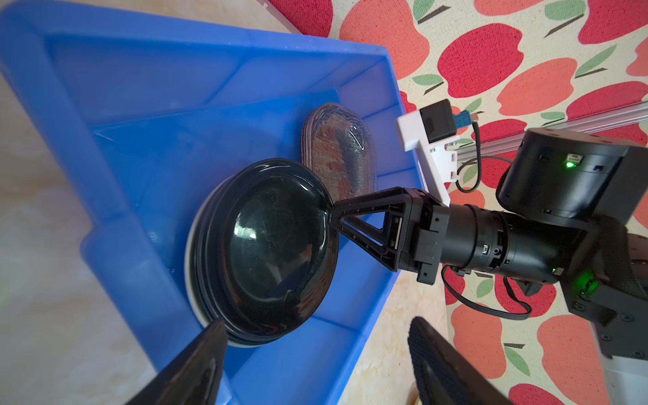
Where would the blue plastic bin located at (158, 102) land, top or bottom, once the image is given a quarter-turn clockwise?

top

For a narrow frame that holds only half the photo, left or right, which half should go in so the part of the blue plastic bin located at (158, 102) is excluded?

right

